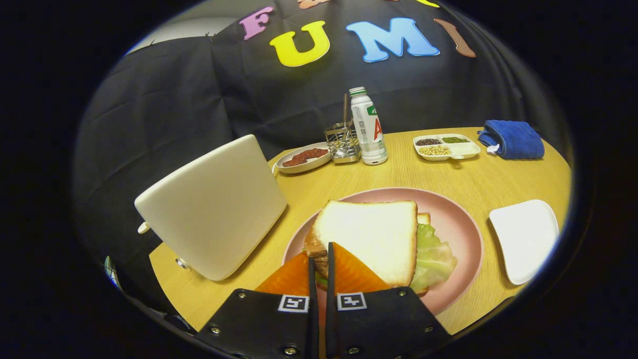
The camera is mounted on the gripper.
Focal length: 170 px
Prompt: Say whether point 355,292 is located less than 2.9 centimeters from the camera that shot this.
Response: No

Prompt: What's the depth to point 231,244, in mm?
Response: 204 millimeters

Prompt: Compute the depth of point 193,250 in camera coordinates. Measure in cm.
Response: 15.5 centimeters

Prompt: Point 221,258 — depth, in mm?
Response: 186 millimeters

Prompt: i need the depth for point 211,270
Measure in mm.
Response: 172 millimeters

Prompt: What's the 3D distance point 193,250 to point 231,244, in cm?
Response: 6.0 centimeters

